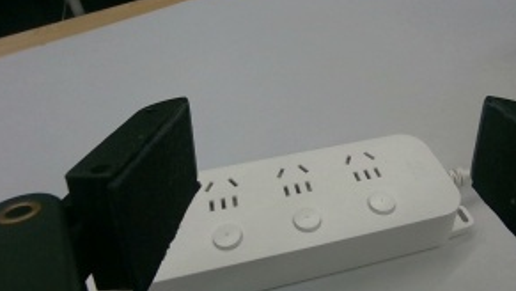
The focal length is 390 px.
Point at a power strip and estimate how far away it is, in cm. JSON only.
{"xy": [298, 217], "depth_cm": 20.6}
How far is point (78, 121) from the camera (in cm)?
32.1
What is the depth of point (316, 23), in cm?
44.9
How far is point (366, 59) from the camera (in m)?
0.39
